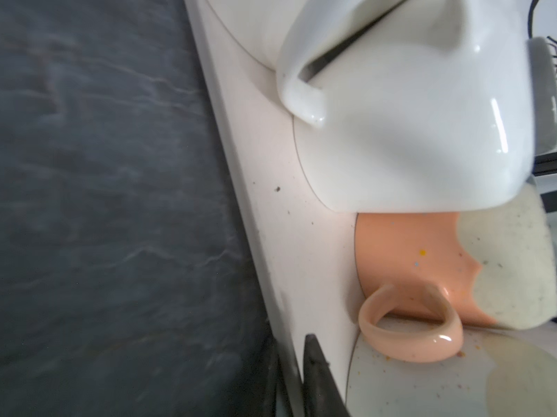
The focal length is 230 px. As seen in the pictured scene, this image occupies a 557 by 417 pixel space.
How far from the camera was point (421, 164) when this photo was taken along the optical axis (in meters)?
0.09

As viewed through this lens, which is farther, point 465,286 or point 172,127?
point 465,286

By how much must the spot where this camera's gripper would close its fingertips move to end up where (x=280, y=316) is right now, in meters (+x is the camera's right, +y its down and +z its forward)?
(-0.004, -0.010, 0.004)

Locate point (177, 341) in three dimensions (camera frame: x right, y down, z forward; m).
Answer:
(-0.031, 0.039, 0.074)

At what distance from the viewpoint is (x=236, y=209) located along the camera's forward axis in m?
0.10

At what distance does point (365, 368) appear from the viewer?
128 mm

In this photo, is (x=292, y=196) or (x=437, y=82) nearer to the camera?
(x=437, y=82)

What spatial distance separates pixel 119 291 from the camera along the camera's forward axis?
65mm

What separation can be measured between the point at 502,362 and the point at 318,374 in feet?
0.39

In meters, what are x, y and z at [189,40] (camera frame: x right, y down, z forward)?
(-0.032, -0.058, 0.090)

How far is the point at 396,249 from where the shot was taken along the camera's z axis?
145mm

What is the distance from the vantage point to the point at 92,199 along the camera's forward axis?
6.4cm

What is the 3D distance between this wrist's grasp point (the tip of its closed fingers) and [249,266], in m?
0.04

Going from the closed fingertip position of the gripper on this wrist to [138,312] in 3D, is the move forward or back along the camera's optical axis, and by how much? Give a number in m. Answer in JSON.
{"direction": "back", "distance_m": 0.025}

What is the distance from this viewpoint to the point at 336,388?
64 mm

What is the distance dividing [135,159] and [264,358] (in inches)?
2.81

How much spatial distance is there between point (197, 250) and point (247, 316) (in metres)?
0.03

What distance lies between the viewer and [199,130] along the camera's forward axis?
0.290ft

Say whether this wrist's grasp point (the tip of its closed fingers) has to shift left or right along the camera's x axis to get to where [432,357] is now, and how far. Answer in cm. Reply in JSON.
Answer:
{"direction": "right", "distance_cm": 7.1}

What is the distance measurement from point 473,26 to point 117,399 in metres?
0.14

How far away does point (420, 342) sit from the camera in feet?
0.37

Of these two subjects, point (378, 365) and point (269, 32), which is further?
point (378, 365)

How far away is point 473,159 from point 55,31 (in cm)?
13.1

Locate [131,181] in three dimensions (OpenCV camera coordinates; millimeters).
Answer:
(-43, -7, 71)

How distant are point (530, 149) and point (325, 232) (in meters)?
0.09
